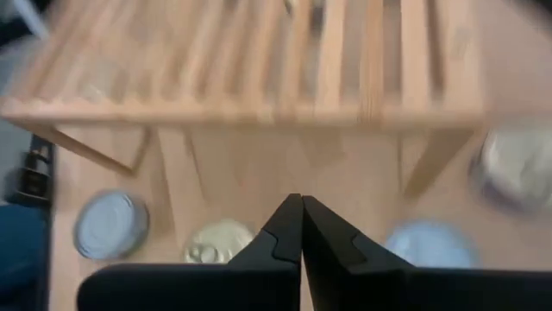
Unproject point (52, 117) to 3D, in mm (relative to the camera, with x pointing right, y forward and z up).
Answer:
(-188, 229, 31)

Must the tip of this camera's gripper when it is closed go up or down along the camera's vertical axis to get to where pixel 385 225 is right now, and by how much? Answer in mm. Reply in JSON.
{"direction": "down", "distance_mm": 55}

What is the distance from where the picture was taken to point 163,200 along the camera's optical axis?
1.204ft

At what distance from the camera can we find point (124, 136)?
42.9 centimetres

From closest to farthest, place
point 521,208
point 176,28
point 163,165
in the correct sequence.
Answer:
point 176,28 → point 521,208 → point 163,165

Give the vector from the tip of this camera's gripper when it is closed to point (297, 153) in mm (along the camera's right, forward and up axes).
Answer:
(15, 238, 21)

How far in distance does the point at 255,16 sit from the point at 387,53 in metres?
0.108

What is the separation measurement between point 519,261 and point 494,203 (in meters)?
0.054

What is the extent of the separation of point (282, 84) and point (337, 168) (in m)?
0.170

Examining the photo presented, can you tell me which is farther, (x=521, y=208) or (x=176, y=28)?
(x=521, y=208)

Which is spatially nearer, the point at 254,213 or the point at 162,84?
the point at 162,84

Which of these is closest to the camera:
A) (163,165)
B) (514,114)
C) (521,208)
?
(521,208)

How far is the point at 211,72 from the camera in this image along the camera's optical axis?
0.670ft

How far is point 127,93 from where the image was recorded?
0.217 metres

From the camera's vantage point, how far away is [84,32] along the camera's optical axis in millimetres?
260

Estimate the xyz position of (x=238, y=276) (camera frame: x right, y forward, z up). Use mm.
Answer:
(-5, 34, -15)

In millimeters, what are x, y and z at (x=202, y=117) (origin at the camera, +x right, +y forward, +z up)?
(-52, 191, 26)

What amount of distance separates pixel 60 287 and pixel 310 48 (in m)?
0.420

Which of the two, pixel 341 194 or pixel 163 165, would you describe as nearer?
pixel 341 194

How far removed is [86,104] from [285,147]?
0.700ft

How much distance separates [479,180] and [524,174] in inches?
1.55

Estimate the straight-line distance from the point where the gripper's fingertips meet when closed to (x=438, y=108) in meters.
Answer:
0.102

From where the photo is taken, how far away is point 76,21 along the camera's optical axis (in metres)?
0.274

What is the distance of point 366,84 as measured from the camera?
17.2 cm

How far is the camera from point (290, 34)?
20.3 cm

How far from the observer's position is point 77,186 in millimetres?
413

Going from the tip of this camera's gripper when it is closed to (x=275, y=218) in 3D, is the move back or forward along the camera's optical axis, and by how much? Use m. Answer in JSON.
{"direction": "back", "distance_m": 0.027}
